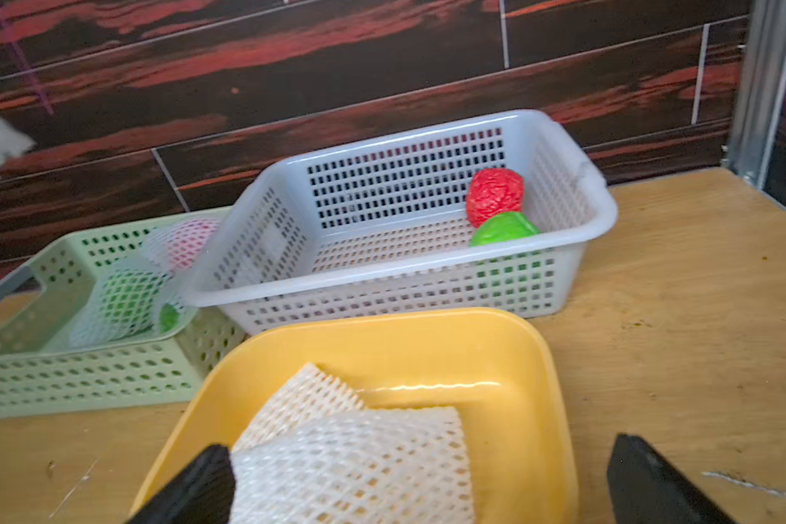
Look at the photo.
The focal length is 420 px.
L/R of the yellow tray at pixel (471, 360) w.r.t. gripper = right
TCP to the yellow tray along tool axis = 18.3 centimeters
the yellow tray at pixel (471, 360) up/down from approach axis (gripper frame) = 14.5 centimeters down
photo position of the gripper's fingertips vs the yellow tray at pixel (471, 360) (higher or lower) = lower
